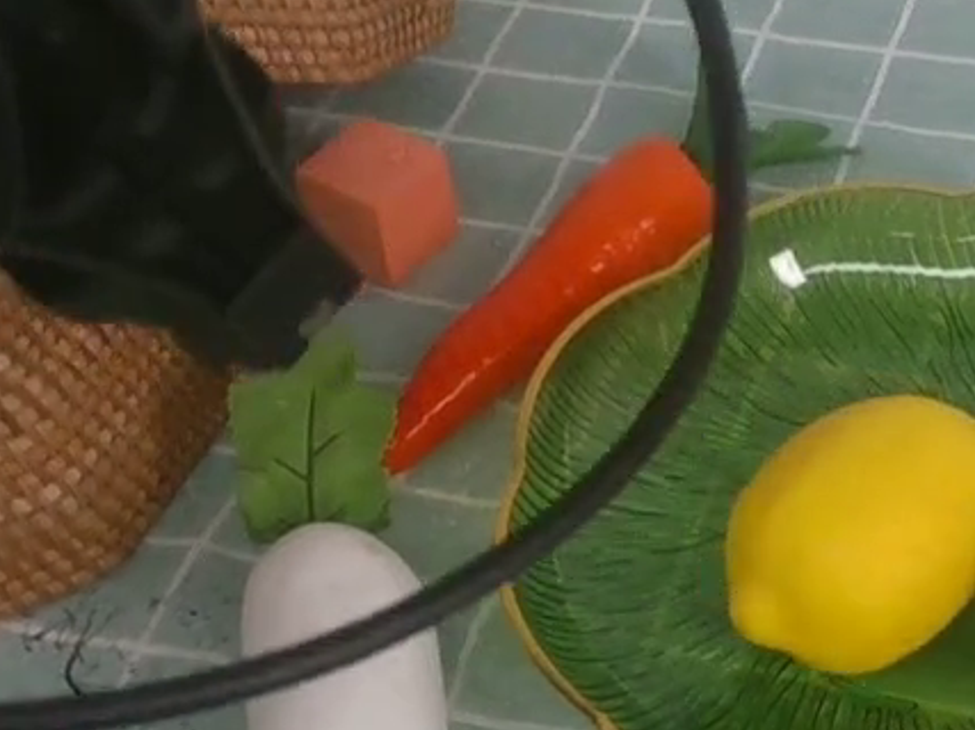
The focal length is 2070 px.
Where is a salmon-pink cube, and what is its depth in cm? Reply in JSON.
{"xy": [375, 176], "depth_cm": 68.0}
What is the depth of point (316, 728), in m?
0.52
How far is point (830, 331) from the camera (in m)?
0.64
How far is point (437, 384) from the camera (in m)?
0.64
